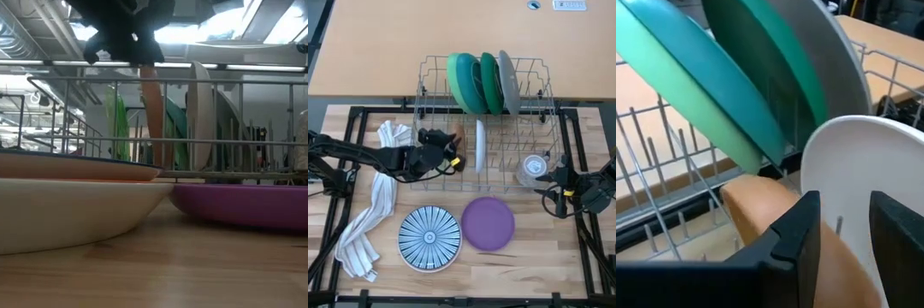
### More than 5 inches between the camera and the surface at (736, 4)?
yes

### Need depth of the orange plate located at (757, 207) from the camera.
~5.8 inches

### distance from camera to the surface at (812, 254)?
~3.0 inches

